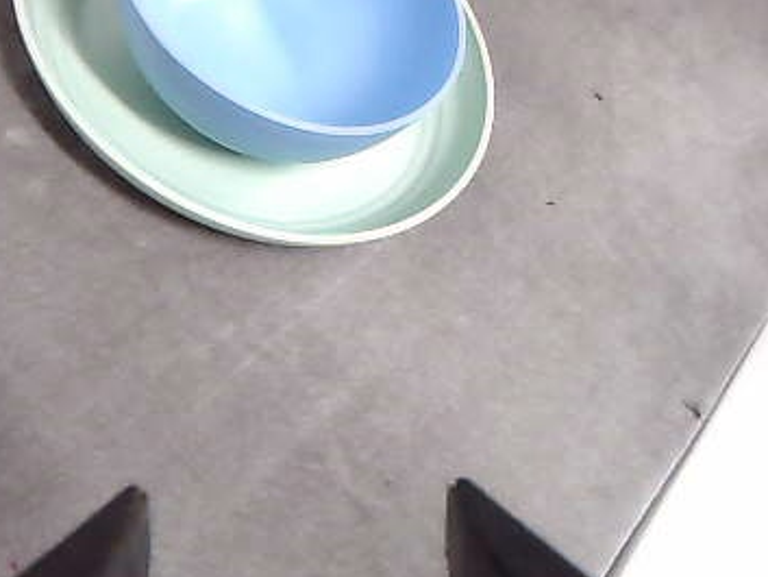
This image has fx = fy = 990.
Query: left/right + up/down from the gripper axis to the blue bowl seen at (296, 22)
Reply in plain English.
Result: 0.3 cm to the left and 2.4 cm up, then it's aligned.
Query: Is the green plate seen at (364, 197) positioned to the left or right of the gripper in this frame? Reply in plain English.
Result: Looks like right.
Query: Teleop check — nudging the hand 50 cm forward, would it still be short of the blue bowl seen at (296, 22)? Reply YES or NO.
Result: NO
Query: Can you tell how far the green plate seen at (364, 197) is from the camera? Reply in plain English.
Result: Its depth is about 40.4 cm.
